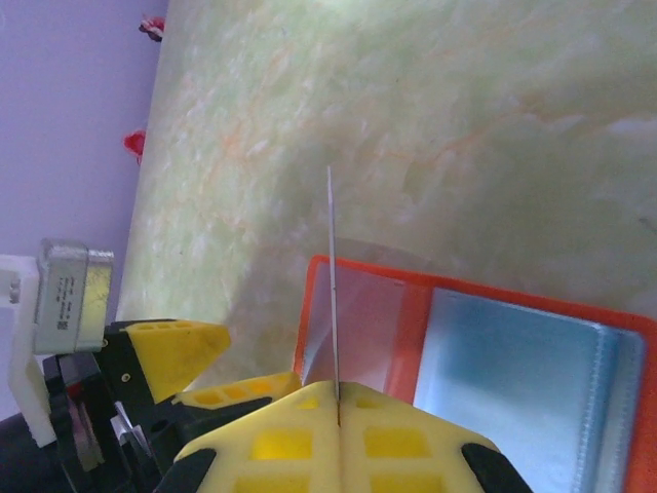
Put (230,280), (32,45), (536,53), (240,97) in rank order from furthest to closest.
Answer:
(32,45) > (240,97) > (230,280) > (536,53)

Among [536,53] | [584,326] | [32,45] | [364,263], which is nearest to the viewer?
[584,326]

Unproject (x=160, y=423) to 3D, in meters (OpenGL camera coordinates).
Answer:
(-0.063, -0.065, -0.146)

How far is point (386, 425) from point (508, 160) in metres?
0.121

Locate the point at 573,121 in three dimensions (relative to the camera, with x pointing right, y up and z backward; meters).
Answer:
(0.085, 0.044, -0.139)

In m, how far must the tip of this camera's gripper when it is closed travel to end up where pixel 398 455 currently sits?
0.025

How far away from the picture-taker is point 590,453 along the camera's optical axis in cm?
11.8

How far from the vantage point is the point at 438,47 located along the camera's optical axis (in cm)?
18.7

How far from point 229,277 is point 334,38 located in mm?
183

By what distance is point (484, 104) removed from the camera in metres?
0.166

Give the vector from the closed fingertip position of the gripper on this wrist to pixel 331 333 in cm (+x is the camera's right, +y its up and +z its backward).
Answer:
(-0.2, -1.0, -12.3)

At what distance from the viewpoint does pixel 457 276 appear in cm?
16.5

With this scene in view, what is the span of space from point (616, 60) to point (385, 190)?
102mm

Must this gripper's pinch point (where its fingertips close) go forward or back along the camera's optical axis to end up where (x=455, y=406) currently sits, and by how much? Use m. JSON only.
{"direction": "forward", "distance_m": 0.062}

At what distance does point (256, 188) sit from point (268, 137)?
1.51 inches

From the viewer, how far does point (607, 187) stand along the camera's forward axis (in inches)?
5.07

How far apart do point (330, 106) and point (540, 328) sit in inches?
6.75

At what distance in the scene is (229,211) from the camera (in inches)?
12.66

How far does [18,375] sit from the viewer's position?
0.492 feet

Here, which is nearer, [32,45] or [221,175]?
[221,175]

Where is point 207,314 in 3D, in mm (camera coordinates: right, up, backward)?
(-101, -55, -327)

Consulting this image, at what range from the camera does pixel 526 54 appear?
15.5 centimetres

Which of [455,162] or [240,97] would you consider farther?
[240,97]

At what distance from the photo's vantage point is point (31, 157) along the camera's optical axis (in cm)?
52.3

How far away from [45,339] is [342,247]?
0.453ft

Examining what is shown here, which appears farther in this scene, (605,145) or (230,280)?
(230,280)

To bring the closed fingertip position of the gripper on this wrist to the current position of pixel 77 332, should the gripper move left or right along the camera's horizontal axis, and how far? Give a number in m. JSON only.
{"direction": "left", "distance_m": 0.104}
